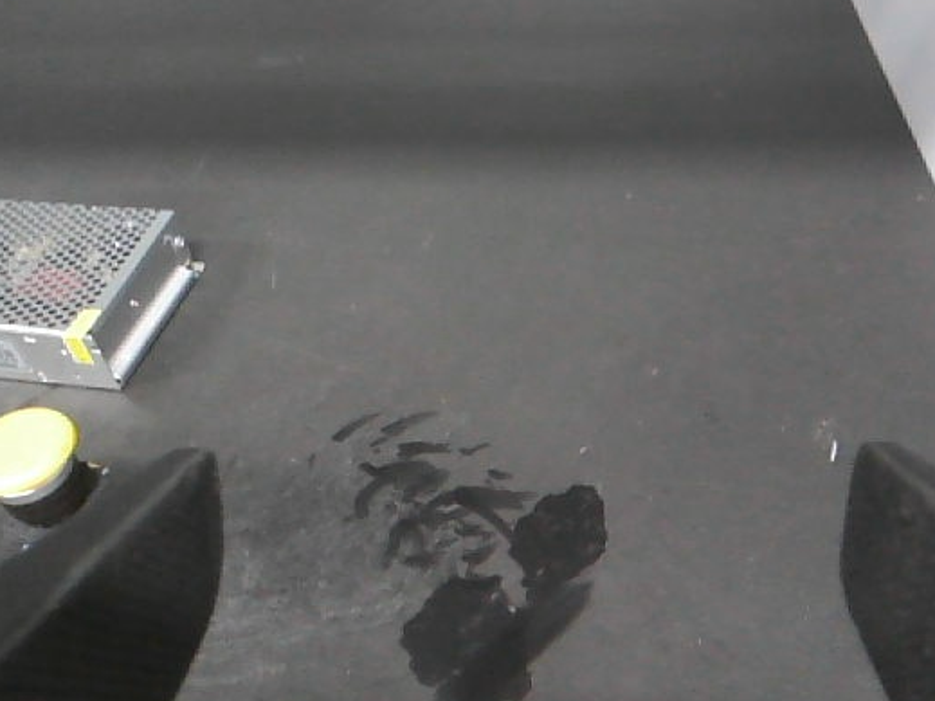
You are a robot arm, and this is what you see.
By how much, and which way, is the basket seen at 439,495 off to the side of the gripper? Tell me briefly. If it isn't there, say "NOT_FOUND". NOT_FOUND
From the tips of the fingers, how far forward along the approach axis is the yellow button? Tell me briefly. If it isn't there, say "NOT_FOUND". 18.8 centimetres forward.
